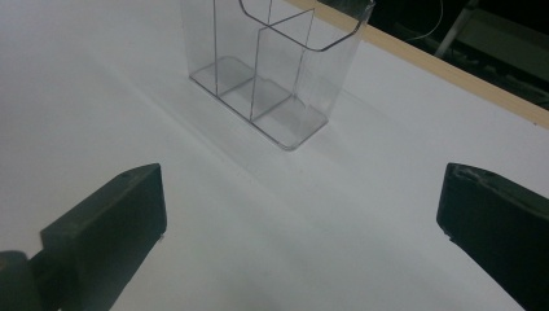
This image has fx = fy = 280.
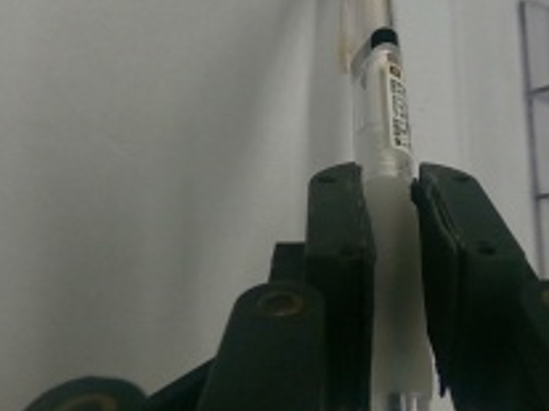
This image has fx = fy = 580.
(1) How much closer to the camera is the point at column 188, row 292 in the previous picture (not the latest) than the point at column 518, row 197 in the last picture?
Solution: 64 millimeters
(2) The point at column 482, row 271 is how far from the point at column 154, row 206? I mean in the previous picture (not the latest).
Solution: 199 millimeters
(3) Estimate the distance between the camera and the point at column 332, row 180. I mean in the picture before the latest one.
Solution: 206 millimeters
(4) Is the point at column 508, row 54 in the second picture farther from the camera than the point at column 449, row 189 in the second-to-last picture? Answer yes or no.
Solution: yes
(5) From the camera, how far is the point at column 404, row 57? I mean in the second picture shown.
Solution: 183 millimeters
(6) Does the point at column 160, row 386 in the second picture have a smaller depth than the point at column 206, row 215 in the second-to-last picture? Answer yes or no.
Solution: yes
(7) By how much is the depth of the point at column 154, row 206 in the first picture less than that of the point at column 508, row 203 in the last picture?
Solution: 124 millimeters
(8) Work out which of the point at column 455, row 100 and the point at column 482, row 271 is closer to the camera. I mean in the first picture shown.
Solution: the point at column 482, row 271
